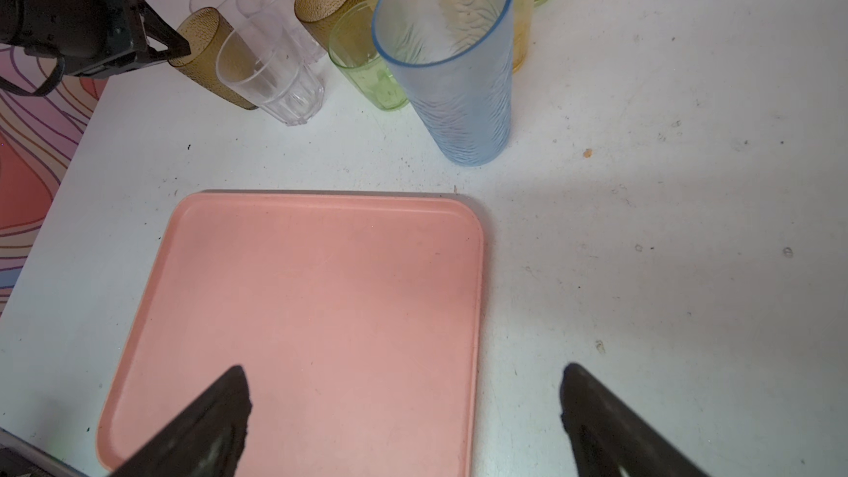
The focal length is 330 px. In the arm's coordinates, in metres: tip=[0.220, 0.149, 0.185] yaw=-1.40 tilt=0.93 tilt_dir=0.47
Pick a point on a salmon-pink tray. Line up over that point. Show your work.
Salmon-pink tray: at (328, 291)
Going straight down, the gripper lands at: (479, 361)
Error right in the picture ≈ -0.134 m
Error up in the picture ≈ 0.055 m
Picture right, in the arm's axes = (cos(yaw), sin(yaw)) = (cos(-1.40), sin(-1.40)) = (0.170, -0.985)
Picture up, in the arm's axes = (-sin(yaw), cos(yaw)) = (0.985, 0.170)
Move = error right × picture right + error up × picture up = -0.134 × (0.170, -0.985) + 0.055 × (0.985, 0.170) = (0.031, 0.141) m
New position = tip + move = (0.220, 0.149) + (0.031, 0.141) = (0.251, 0.290) m
Length of the move = √(0.031² + 0.141²) = 0.144 m
Lined up already (within 0.02 m)? 0.144 ≥ 0.02, so no
